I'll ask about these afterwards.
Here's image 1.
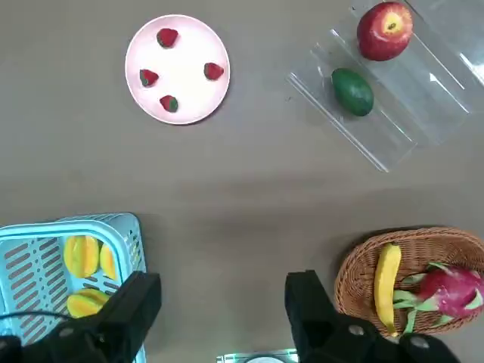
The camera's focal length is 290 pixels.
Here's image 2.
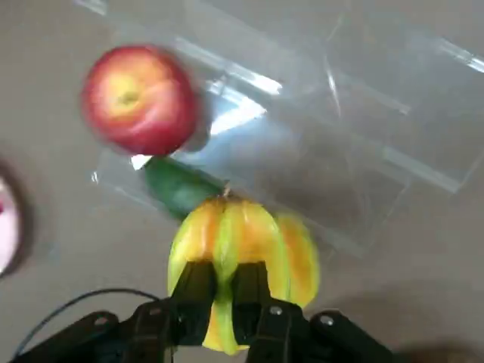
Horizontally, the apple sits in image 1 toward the right.
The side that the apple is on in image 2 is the left.
